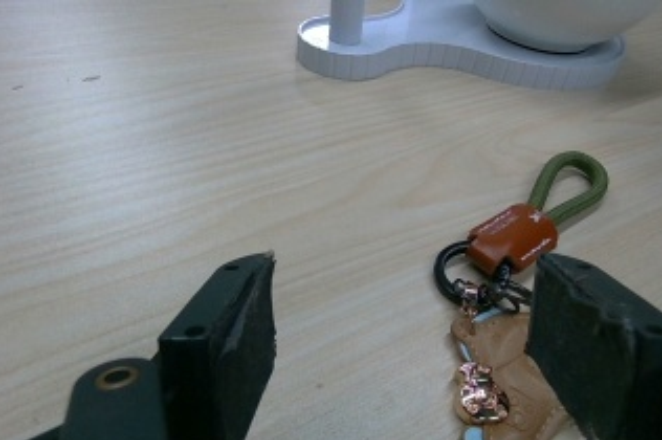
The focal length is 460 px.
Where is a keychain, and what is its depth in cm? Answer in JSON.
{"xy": [510, 411], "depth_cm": 13.2}
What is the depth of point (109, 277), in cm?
15.3
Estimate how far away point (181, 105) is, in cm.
23.0
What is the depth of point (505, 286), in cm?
16.2
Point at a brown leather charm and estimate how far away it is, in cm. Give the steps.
Position in the image: (516, 235)
Edges: (497, 216), (527, 267)
Size in the image = √((527 − 497)² + (267 − 216)²) = 59 px
Real size ≈ 2.4 cm
Depth = focal length × real size ÷ size in the image = 460 × 2.4 ÷ 59 = 18.7 cm
